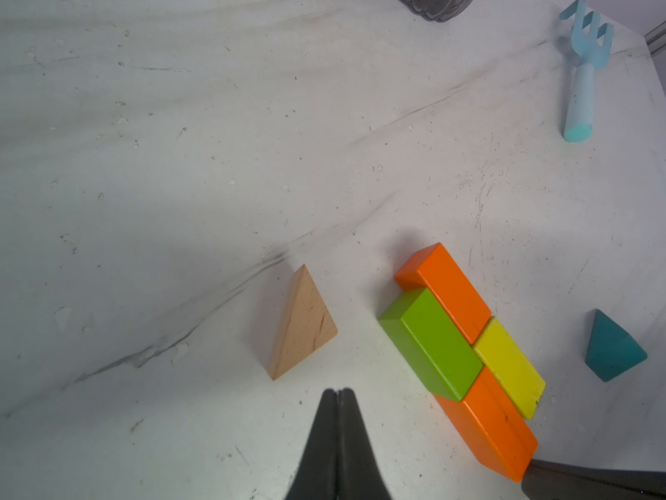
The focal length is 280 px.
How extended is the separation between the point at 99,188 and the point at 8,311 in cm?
6.7

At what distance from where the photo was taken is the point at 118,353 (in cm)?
14.5

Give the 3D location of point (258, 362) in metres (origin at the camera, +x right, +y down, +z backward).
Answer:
(-0.043, 0.061, -0.165)

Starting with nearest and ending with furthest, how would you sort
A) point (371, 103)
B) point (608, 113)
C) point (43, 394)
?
point (43, 394) → point (371, 103) → point (608, 113)

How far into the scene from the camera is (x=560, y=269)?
0.271 metres

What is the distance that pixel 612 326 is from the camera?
0.834ft

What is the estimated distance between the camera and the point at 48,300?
0.461 feet

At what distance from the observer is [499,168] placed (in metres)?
0.274

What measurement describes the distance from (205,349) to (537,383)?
0.713ft

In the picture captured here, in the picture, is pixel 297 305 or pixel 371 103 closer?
pixel 297 305

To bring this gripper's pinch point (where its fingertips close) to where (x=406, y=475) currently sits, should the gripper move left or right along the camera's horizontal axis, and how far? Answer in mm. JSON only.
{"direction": "right", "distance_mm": 44}

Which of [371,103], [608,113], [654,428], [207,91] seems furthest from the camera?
[608,113]

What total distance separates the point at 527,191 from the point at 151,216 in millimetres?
326

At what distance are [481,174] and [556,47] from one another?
26.9cm

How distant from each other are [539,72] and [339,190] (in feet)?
1.074

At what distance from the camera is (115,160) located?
16.4 centimetres

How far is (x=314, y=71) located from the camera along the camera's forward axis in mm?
224

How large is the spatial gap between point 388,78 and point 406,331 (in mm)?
207

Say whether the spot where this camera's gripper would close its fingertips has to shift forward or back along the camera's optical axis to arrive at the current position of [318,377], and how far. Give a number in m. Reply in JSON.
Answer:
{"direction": "forward", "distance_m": 0.078}

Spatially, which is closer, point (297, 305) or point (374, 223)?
point (297, 305)

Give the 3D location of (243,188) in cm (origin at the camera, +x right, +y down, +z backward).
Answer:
(-5.8, -3.8, -18.4)

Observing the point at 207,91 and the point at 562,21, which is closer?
the point at 207,91

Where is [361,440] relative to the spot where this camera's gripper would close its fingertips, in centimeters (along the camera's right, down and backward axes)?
(0.5, -0.4, 2.4)

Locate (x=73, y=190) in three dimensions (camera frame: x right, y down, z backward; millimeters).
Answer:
(-139, -30, -154)

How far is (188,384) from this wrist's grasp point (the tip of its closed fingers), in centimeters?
9.8

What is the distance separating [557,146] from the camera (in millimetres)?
317

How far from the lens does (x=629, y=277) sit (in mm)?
308
